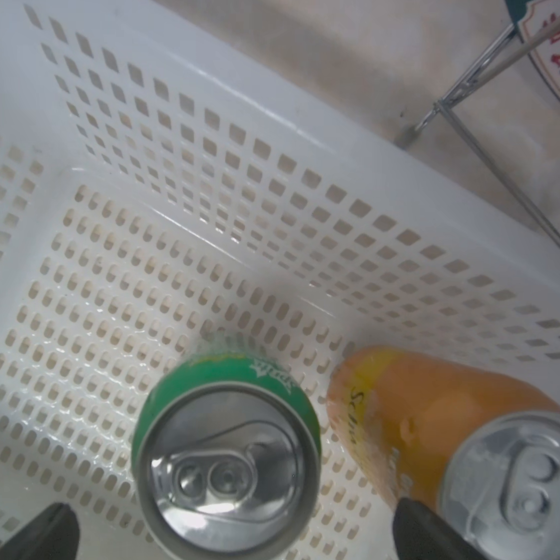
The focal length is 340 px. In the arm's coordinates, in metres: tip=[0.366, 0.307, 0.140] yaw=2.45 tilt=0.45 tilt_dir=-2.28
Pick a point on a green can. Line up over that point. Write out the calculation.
Green can: at (225, 462)
Where the gripper would land: (239, 487)
Error right in the image: about -0.005 m
Error up in the image: about 0.008 m
Image right, in the arm's axes = (cos(yaw), sin(yaw)) = (cos(2.45), sin(2.45)) = (-0.770, 0.638)
Image up, in the arm's axes = (-sin(yaw), cos(yaw)) = (-0.638, -0.770)
Move = error right * image right + error up * image up = -0.005 * (-0.770, 0.638) + 0.008 * (-0.638, -0.770) = (-0.001, -0.009) m
Target = tip + move = (0.366, 0.307) + (-0.001, -0.009) = (0.365, 0.298) m
Distance to move = sqrt((-0.001)^2 + (-0.009)^2) = 0.009 m
Lined up to begin with (within 0.02 m)? 0.009 < 0.02, so yes
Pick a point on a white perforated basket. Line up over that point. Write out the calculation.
White perforated basket: at (59, 192)
Where the gripper would land: (239, 487)
Error right in the image: about -0.108 m
Error up in the image: about 0.117 m
Image right, in the arm's axes = (cos(yaw), sin(yaw)) = (cos(2.45), sin(2.45)) = (-0.770, 0.638)
Image up, in the arm's axes = (-sin(yaw), cos(yaw)) = (-0.638, -0.770)
Move = error right * image right + error up * image up = -0.108 * (-0.770, 0.638) + 0.117 * (-0.638, -0.770) = (0.009, -0.159) m
Target = tip + move = (0.366, 0.307) + (0.009, -0.159) = (0.375, 0.148) m
Distance to move = sqrt(0.009^2 + (-0.159)^2) = 0.159 m
Lined up to begin with (within 0.02 m)? 0.159 >= 0.02, so no
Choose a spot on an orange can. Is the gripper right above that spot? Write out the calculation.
Orange can: at (408, 404)
Where the gripper would land: (239, 487)
Error right in the image: about 0.067 m
Error up in the image: about 0.016 m
Image right, in the arm's axes = (cos(yaw), sin(yaw)) = (cos(2.45), sin(2.45)) = (-0.770, 0.638)
Image up, in the arm's axes = (-sin(yaw), cos(yaw)) = (-0.638, -0.770)
Move = error right * image right + error up * image up = 0.067 * (-0.770, 0.638) + 0.016 * (-0.638, -0.770) = (-0.062, 0.030) m
Target = tip + move = (0.366, 0.307) + (-0.062, 0.030) = (0.304, 0.337) m
Distance to move = sqrt((-0.062)^2 + 0.030^2) = 0.069 m
Lined up (within 0.02 m)? 0.069 >= 0.02, so no
